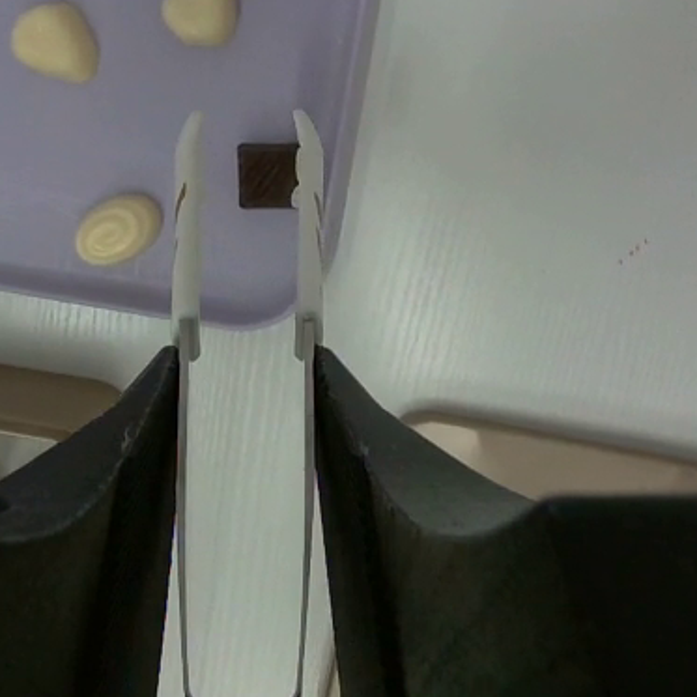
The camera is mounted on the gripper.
After rotating the image 360 degrees, is the dark square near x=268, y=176 on the right or left of the cream heart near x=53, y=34? Answer: Right.
If pixels are streamed from the bottom row upward, does the dark square arrive before the cream heart? Answer: Yes.
If the robot clears objects from right to left in the image, which does it pick first, the dark square or the cream heart? Answer: The dark square.
